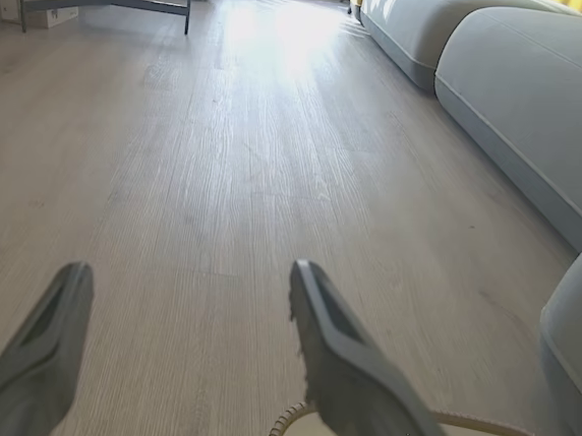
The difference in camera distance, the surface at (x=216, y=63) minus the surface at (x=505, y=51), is 55 centimetres.
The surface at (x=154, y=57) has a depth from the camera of 195 centimetres.
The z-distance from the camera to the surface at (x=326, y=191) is 121 centimetres.
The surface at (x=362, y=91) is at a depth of 193 centimetres.
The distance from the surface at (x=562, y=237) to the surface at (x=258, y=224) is 69 centimetres.
